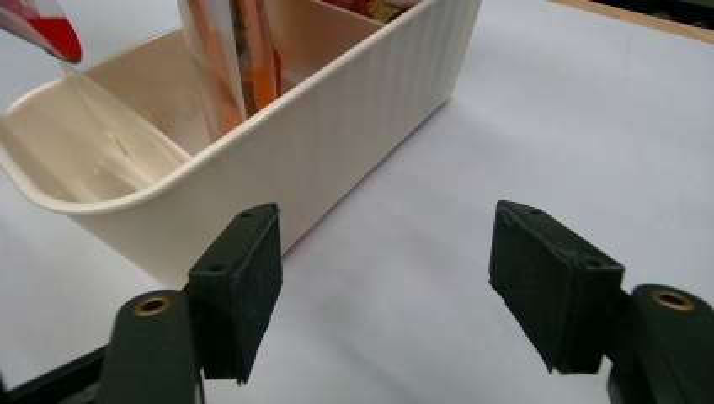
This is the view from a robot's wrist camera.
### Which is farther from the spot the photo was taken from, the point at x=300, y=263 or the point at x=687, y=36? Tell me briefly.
The point at x=687, y=36, I'd say.

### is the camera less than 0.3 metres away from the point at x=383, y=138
yes

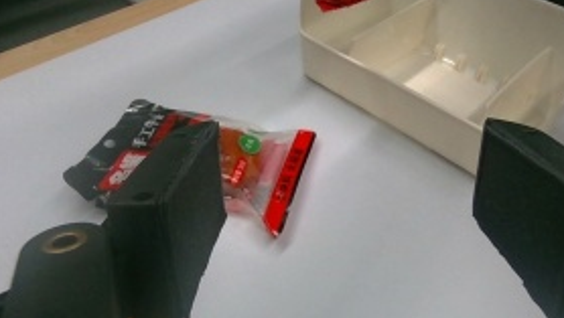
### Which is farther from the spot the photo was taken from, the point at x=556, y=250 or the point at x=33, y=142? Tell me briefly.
The point at x=33, y=142, I'd say.

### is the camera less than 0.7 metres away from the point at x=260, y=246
yes

